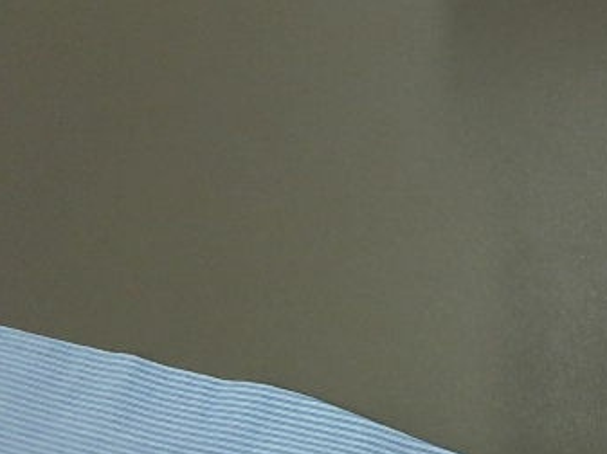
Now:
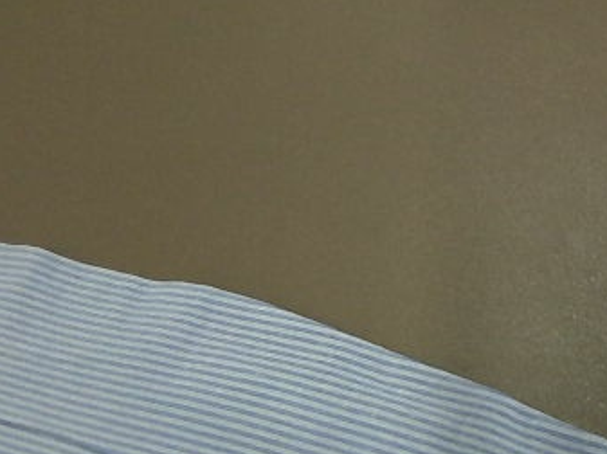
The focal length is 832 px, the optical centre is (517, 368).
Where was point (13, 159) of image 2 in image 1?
[107, 278]
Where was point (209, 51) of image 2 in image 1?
[258, 179]
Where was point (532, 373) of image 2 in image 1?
[520, 451]
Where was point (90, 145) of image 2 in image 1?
[167, 264]
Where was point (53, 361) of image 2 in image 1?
[151, 448]
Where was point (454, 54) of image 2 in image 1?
[456, 178]
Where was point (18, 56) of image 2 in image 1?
[103, 187]
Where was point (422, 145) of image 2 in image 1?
[431, 259]
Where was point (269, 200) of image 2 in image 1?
[311, 310]
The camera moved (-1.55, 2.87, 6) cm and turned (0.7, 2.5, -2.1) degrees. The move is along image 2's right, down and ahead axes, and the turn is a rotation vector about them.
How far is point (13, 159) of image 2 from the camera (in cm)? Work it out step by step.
Match in image 1: (107, 278)
Lens distortion: small
Without the rotation = (107, 278) rotated by (-0.7, -2.5, 2.1) degrees = (65, 270)
Disparity in y = 270 − 159 = 111 px
Pixels from centre = 270 − 368 = -98 px
Depth = (focal length × move down − pixels from centre × move ahead) ÷ disparity = (832 × 2.87 − (-98) × 6) ÷ 111 = (2387.84 − (-588)) ÷ 111 = 2975.84 ÷ 111 = 26.8 cm
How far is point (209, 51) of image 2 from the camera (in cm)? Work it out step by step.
Match in image 1: (258, 179)
Lens distortion: small
Without the rotation = (258, 179) rotated by (-0.7, -2.5, 2.1) degrees = (225, 177)
Disparity in y = 177 − 51 = 126 px
Pixels from centre = 177 − 368 = -191 px
Depth = (focal length × move down − pixels from centre × move ahead) ÷ disparity = (832 × 2.87 − (-191) × 6) ÷ 126 = (2387.84 − (-1146)) ÷ 126 = 3533.84 ÷ 126 = 28.0 cm
